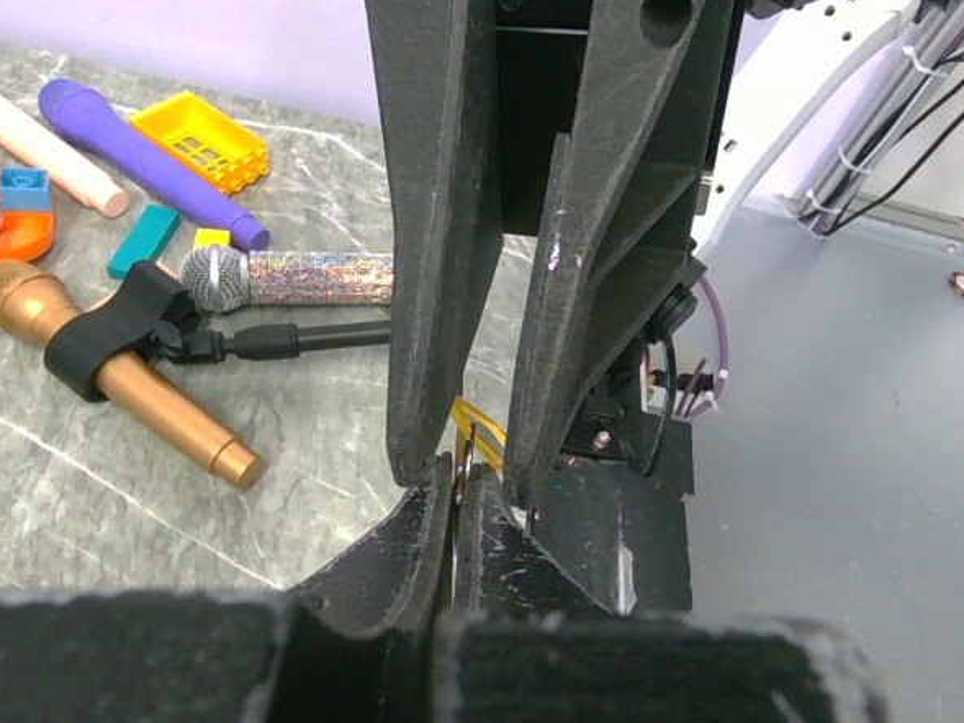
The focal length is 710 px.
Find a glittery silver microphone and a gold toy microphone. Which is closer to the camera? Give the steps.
Glittery silver microphone: at (233, 280), depth ≈ 51.5 cm
Gold toy microphone: at (30, 305), depth ≈ 46.6 cm
Comparison: 46.6 < 51.5
Closer: gold toy microphone
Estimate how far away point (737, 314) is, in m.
0.659
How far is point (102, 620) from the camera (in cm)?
3.4
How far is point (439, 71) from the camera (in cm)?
11.8
